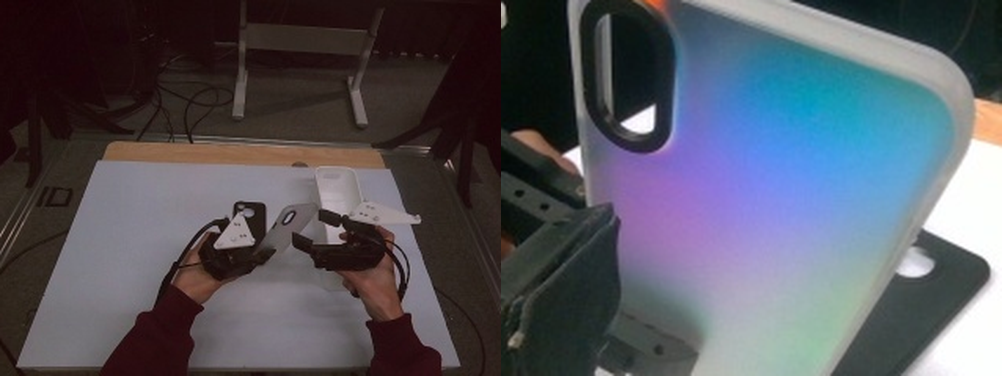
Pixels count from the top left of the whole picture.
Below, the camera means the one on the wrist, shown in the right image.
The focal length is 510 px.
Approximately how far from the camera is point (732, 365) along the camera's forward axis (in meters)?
0.169

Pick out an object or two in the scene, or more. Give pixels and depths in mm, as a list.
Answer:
- case (775, 217): 127 mm

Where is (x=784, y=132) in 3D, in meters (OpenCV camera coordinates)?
(0.007, -0.012, 0.112)

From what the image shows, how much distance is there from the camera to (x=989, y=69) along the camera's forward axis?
63.61 inches

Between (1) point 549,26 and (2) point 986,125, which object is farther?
(1) point 549,26

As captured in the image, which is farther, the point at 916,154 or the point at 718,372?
the point at 718,372

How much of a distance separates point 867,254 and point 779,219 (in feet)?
0.076

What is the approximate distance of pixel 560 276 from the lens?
0.072 metres

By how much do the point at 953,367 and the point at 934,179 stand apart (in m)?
0.214

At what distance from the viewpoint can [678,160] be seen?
12.6cm

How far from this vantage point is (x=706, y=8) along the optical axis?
0.100 metres

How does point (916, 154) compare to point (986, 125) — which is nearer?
point (916, 154)

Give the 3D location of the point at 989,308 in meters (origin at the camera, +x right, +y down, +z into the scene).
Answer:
(0.146, 0.074, 0.305)

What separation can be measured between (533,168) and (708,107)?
103mm

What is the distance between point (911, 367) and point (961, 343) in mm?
33

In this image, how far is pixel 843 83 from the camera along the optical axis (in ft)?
0.332

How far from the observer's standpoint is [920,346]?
0.288 metres

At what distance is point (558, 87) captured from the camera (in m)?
1.139
